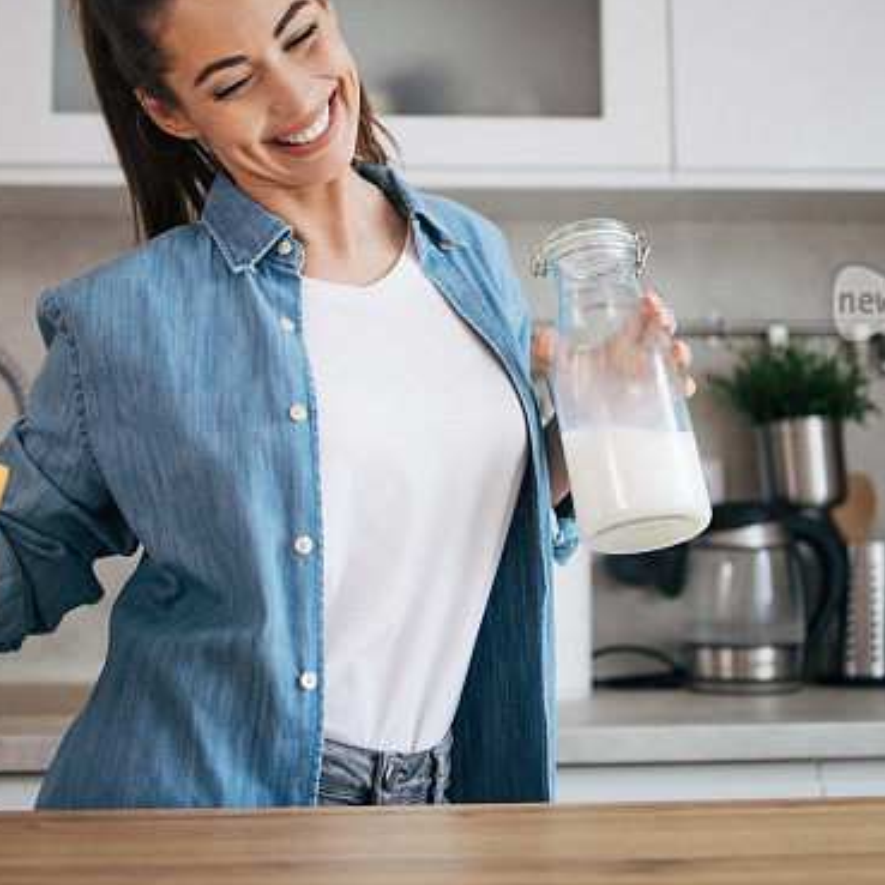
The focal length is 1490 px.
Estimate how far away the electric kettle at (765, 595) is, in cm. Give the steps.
Edge pixels: (765, 501), (765, 690)
Actual size ≈ 26.9 cm
Apparent size = 690 - 501 = 189 px
Depth = focal length · actual size / apparent size = 1490 · 26.9 / 189 = 212.1 cm
